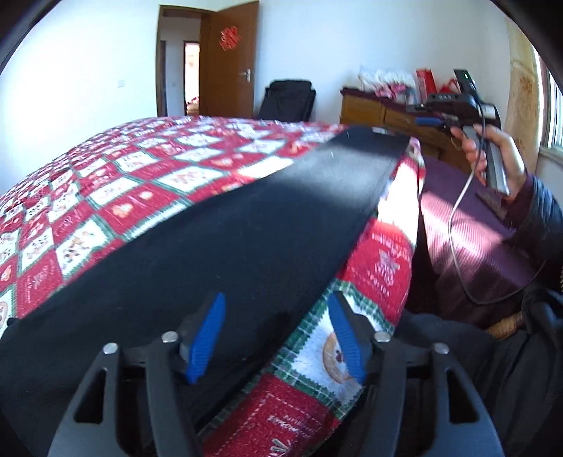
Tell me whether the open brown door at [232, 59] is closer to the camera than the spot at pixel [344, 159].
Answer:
nope
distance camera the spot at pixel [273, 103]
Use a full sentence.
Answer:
The picture puts the spot at pixel [273, 103] at a depth of 1.995 meters.
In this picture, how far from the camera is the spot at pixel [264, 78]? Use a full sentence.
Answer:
From where the picture was taken, the spot at pixel [264, 78] is about 1.991 meters away.
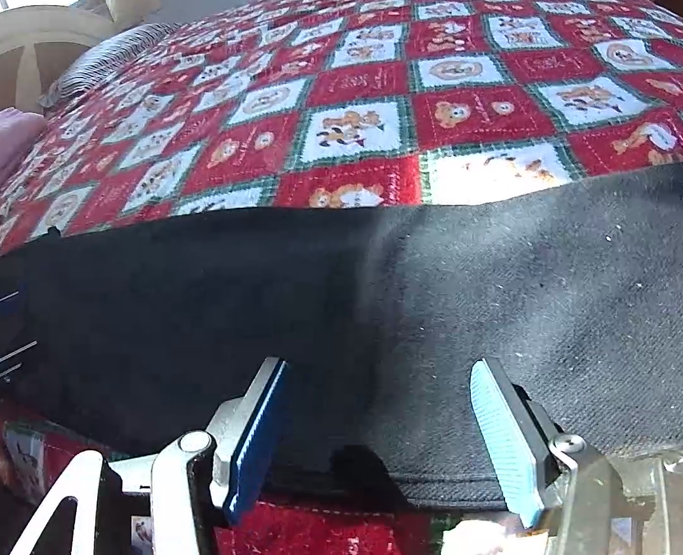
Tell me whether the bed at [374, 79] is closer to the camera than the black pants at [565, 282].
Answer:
nope
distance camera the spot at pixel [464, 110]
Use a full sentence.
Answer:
The picture puts the spot at pixel [464, 110] at a depth of 0.262 meters.
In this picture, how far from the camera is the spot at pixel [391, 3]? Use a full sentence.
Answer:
From where the picture was taken, the spot at pixel [391, 3] is about 0.538 meters away.
